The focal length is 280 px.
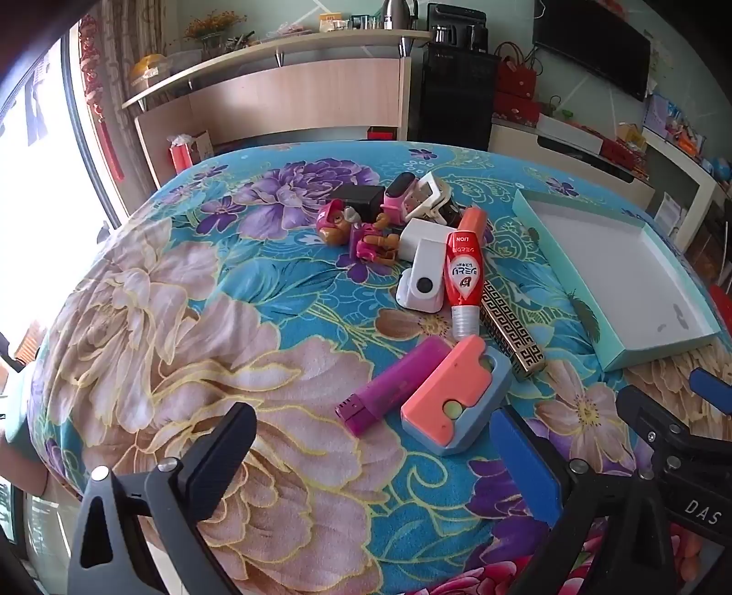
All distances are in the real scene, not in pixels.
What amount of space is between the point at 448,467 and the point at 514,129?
1.475m

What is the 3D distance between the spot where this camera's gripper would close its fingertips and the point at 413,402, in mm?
25

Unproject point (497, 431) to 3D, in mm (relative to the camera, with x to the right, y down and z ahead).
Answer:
(51, 44, 99)

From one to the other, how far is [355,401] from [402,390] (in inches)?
1.09

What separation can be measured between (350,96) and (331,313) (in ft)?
4.705

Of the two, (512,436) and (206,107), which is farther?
(206,107)

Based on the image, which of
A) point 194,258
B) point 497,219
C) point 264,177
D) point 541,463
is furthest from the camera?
point 264,177

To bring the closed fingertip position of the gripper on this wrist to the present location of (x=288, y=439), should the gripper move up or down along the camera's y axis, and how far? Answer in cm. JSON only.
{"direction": "down", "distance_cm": 3.0}

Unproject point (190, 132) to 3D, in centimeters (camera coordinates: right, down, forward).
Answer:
(-102.7, -108.4, 106.8)

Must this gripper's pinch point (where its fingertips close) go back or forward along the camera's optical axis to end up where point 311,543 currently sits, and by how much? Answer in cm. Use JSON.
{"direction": "back", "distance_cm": 2.2}

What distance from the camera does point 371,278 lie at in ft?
0.710

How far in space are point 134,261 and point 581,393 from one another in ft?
1.476

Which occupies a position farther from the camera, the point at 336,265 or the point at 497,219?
the point at 497,219

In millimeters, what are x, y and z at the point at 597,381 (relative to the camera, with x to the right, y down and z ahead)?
(171, 44, 158)

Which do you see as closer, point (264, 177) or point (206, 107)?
point (264, 177)

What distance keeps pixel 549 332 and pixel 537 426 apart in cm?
7.9

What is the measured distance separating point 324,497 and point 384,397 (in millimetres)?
65

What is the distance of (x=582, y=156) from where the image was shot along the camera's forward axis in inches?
39.49

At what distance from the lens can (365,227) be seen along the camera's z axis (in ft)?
0.733

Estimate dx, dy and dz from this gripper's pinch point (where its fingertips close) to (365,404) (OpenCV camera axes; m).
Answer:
(-0.003, 0.009, 0.017)

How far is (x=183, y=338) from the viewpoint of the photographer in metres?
0.183

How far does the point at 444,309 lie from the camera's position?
20.2cm

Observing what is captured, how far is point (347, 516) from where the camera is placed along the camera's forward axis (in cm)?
11.8

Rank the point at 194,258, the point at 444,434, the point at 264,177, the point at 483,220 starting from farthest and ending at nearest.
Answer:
the point at 264,177 → the point at 194,258 → the point at 483,220 → the point at 444,434

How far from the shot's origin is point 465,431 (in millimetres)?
128

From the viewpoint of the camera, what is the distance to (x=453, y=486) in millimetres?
125

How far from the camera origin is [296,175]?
34.7 cm
